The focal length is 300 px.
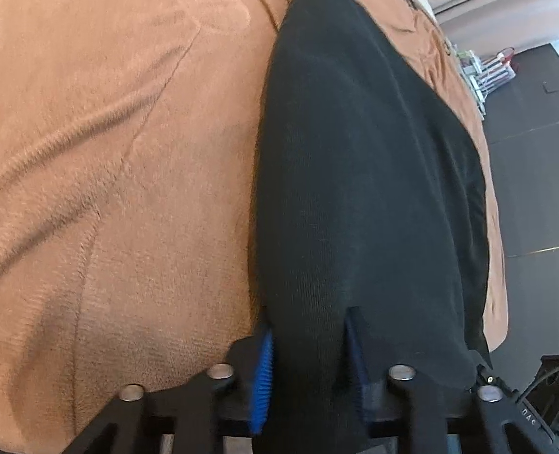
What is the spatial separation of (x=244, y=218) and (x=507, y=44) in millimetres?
2009

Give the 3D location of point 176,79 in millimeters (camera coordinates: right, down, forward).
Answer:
(-52, -72, 127)

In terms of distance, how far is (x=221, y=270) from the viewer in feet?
0.391

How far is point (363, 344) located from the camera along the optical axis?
87 mm

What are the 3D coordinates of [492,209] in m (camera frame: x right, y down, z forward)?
(0.545, -0.050, 0.620)

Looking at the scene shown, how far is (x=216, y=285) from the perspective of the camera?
0.380ft

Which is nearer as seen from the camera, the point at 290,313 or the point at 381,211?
the point at 290,313

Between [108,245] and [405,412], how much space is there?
10.3 centimetres

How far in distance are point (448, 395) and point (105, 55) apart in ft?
0.596

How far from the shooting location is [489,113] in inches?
55.18

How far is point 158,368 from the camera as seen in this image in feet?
0.306

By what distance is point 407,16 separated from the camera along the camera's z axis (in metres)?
0.479

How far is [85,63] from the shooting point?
0.309 feet

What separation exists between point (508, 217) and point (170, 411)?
5.669 feet

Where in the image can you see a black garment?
[369,173]

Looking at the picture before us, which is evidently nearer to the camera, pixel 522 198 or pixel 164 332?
pixel 164 332

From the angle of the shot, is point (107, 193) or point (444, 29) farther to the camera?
point (444, 29)

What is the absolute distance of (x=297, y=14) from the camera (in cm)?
17.9
